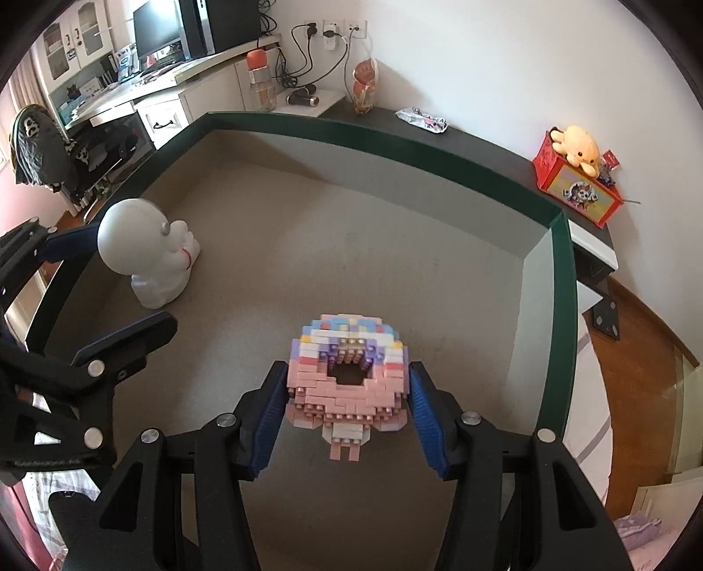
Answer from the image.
the box floor at [352, 246] or pixel [292, 402] farther away: the box floor at [352, 246]
depth diff pixel [570, 243] - pixel [567, 388]: 0.031 m
camera range to pixel [206, 496]: 0.043 m
camera range to pixel [375, 304]: 0.148 m
3D dist pixel [375, 304] to the box floor at [352, 246]: 0.041 m
pixel [290, 140] range from camera: 0.169 m
